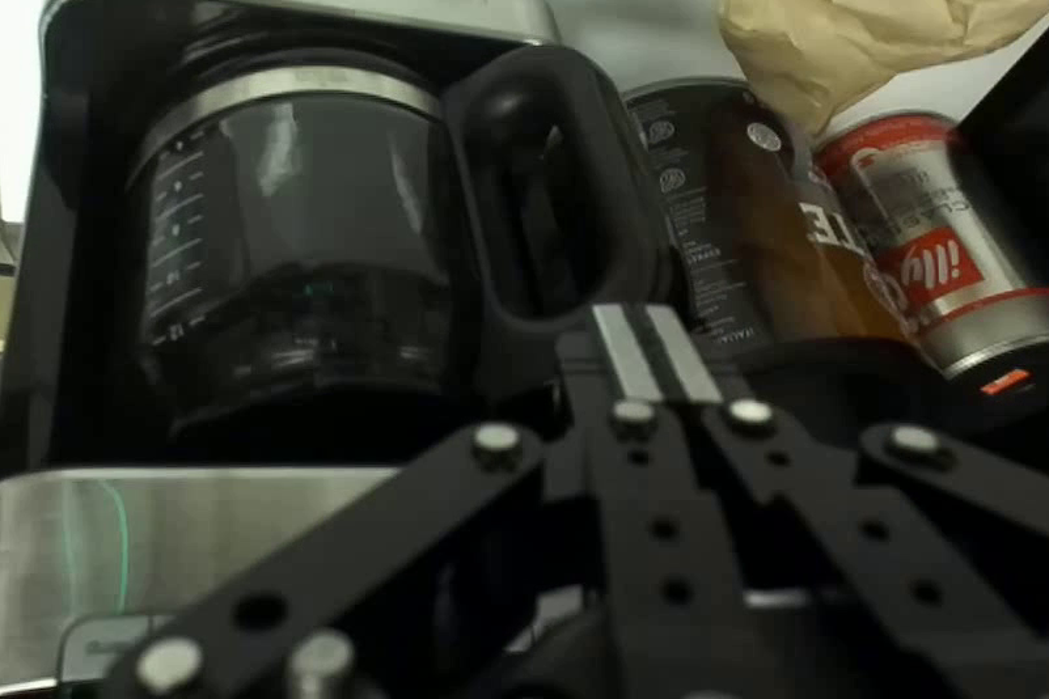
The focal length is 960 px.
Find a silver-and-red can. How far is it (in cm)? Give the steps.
Pixel: (1010, 339)
Edge pixels: (885, 117), (1046, 405)
Apparent span = √((1046 - 885)² + (405 - 117)²) = 330 px
Real span ≈ 15.6 cm
Distance from the camera = focal length × real span / apparent span = 960 × 15.6 / 330 = 45.4 cm
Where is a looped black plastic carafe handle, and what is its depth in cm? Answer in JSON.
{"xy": [538, 90], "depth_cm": 33.6}
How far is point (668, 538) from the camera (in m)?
0.096
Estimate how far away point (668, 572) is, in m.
0.091
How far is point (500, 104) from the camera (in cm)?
34.6
